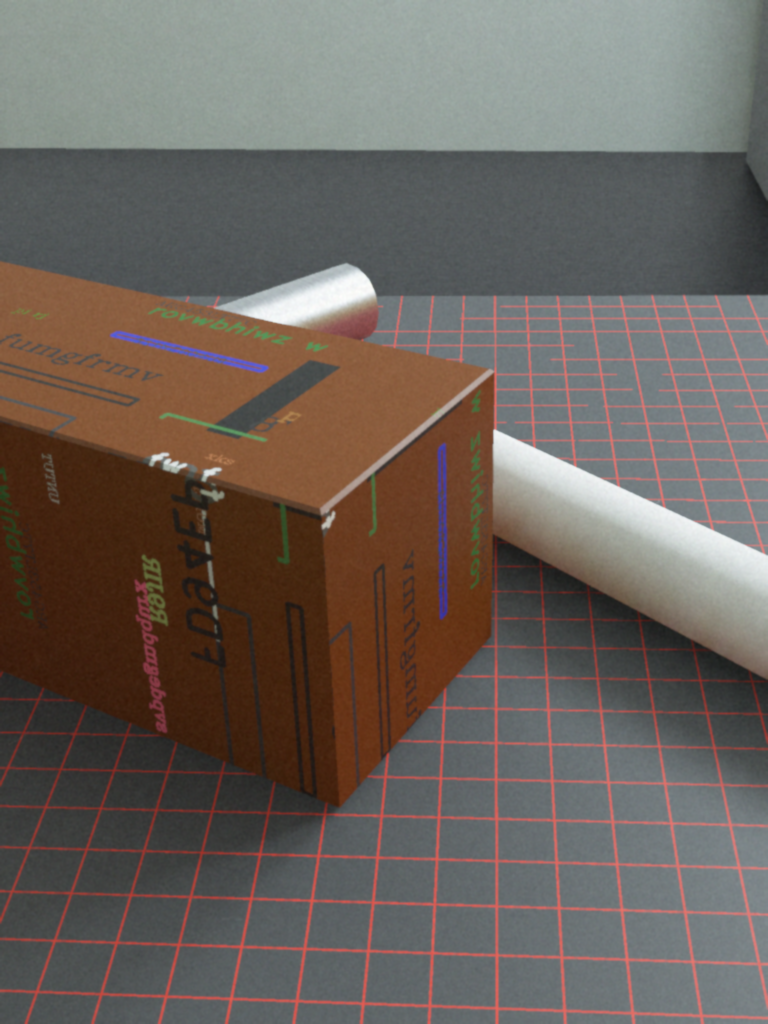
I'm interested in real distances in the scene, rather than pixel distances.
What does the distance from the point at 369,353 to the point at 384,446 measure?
4.3 centimetres

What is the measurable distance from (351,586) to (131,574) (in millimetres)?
49

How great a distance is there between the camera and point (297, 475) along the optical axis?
0.255 m

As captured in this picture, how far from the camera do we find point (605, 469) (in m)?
0.398

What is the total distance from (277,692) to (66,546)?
0.055 m

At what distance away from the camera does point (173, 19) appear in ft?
10.483

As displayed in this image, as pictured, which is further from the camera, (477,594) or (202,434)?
(477,594)

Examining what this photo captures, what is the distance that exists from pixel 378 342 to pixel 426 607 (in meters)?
0.204

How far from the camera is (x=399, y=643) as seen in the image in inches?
11.24

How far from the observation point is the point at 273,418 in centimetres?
27.6

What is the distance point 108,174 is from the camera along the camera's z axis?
10.468 ft

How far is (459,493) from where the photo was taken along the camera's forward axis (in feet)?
0.961

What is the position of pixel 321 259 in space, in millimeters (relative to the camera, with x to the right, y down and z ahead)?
(-122, -491, 2673)

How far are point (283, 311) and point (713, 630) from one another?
198mm

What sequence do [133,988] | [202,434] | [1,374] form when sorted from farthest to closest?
[1,374] > [202,434] > [133,988]

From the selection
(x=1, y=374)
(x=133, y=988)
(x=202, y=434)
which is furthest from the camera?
(x=1, y=374)

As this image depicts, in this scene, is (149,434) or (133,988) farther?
(149,434)

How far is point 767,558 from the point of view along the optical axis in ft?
1.023

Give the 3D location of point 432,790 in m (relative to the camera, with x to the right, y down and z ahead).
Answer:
(0.010, 0.058, 0.285)

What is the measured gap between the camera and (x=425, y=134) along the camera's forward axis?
3262 millimetres

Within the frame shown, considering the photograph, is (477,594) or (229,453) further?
(477,594)

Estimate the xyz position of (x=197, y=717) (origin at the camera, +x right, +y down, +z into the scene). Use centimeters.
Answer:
(-3.9, 4.4, 29.1)

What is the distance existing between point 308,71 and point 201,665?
10.258 feet
